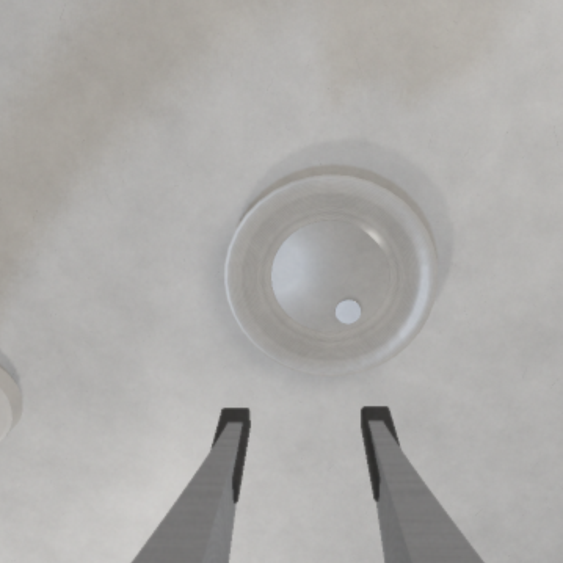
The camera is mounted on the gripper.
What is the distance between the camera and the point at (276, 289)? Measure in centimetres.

Roughly 41.2 cm from the viewpoint.

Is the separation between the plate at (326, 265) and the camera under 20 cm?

no

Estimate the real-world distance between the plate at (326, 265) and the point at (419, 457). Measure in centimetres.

21.1 cm or so.

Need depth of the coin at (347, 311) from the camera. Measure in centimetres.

Depth: 41.1 cm.

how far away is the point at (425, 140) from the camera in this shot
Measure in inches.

Roughly 14.4 in from the viewpoint.

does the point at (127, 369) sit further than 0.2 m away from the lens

yes

